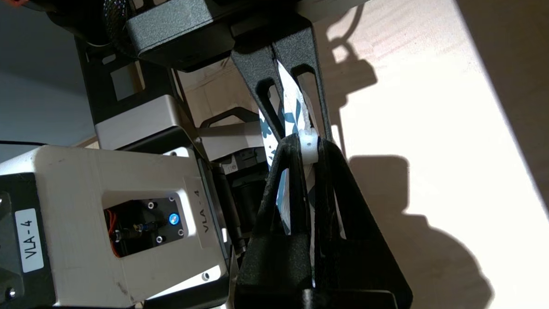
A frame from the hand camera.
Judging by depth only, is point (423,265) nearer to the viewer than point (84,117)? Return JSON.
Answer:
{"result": true}
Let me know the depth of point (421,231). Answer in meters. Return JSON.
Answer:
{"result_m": 0.250}
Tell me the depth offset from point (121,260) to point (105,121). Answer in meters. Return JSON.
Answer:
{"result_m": 0.216}
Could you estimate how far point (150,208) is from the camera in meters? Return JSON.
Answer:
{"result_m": 0.461}
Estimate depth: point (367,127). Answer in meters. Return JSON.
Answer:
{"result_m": 0.271}
